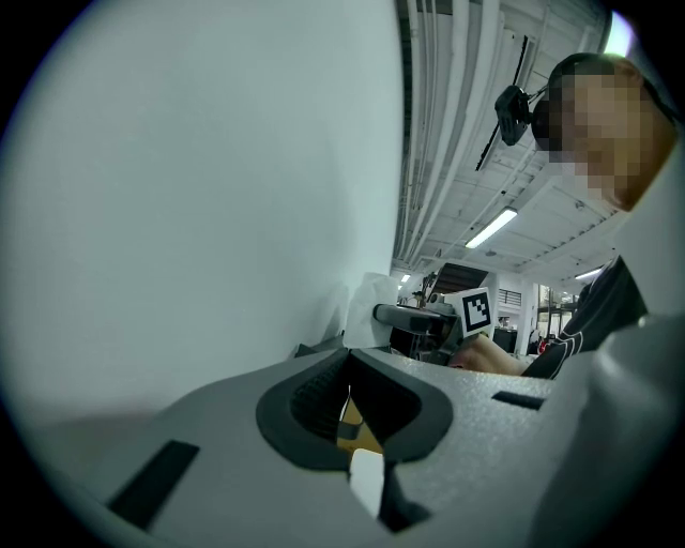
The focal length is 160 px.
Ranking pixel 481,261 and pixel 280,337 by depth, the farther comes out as pixel 481,261.
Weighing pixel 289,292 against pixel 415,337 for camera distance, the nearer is pixel 289,292.
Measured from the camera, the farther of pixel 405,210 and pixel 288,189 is pixel 405,210.
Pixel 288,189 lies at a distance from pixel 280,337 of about 0.114 m.
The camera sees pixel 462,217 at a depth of 2.177 m.
